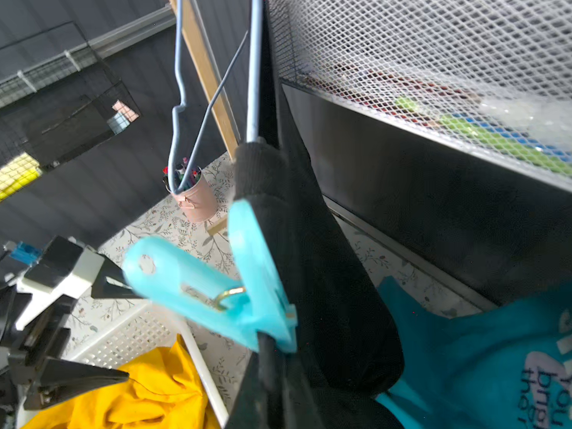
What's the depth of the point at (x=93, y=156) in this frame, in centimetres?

63

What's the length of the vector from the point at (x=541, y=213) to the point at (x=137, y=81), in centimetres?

81

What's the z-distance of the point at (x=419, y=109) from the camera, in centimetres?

24

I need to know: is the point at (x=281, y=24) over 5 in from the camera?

yes

